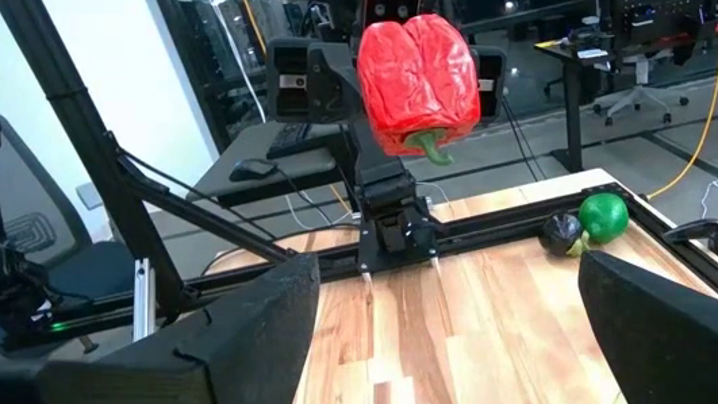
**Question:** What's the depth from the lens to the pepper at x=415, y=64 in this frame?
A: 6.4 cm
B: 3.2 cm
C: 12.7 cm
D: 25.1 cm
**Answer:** D: 25.1 cm

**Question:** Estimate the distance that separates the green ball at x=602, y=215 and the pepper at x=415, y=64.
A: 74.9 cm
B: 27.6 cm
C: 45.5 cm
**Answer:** C: 45.5 cm

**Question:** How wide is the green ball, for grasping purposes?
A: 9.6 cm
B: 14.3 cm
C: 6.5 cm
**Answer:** C: 6.5 cm

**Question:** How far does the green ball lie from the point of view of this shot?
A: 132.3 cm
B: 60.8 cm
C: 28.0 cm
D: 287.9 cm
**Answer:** B: 60.8 cm

